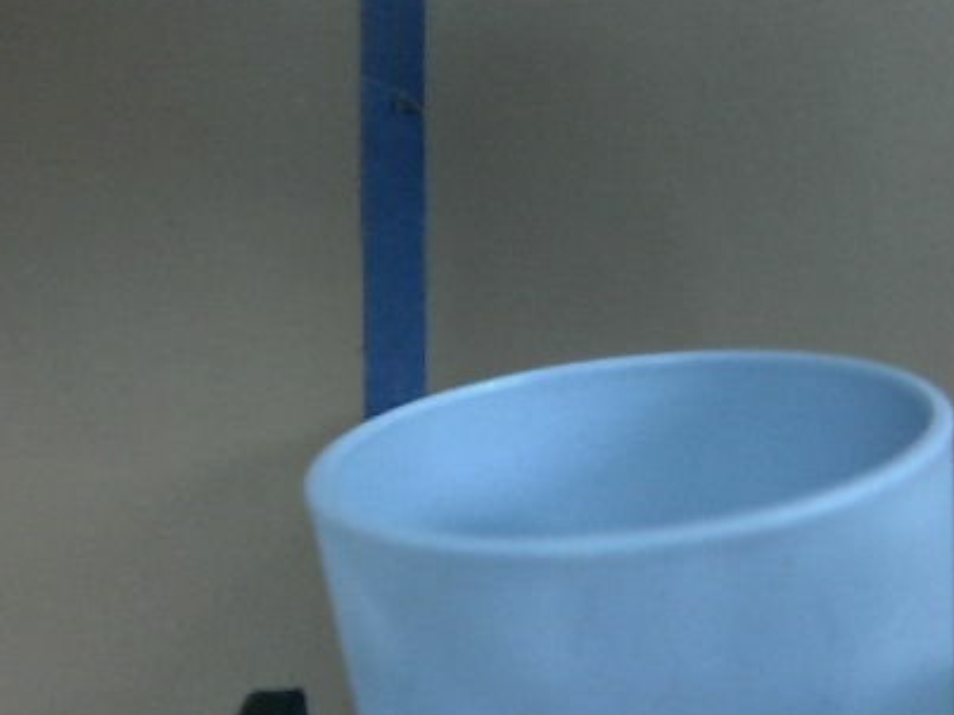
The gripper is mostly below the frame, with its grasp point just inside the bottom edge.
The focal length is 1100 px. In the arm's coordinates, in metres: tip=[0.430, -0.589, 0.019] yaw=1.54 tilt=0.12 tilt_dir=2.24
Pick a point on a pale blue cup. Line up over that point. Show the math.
Pale blue cup: pixel (649, 621)
Where the gripper would land: (637, 711)
Gap right in the picture ≈ -0.002 m
Gap up in the picture ≈ 0.021 m
Picture right, in the arm's axes = (cos(yaw), sin(yaw)) = (cos(1.54), sin(1.54)) = (0.031, 1.000)
Picture up, in the arm's axes = (-sin(yaw), cos(yaw)) = (-1.000, 0.031)
Move = gap right × picture right + gap up × picture up = -0.002 × (0.031, 1.000) + 0.021 × (-1.000, 0.031) = (-0.021, -0.001) m
Target = tip + move = (0.430, -0.589) + (-0.021, -0.001) = (0.409, -0.590) m
Length of the move = √((-0.021)² + (-0.001)²) = 0.021 m
Lined up already (within 0.02 m)? 0.021 ≥ 0.02, so no
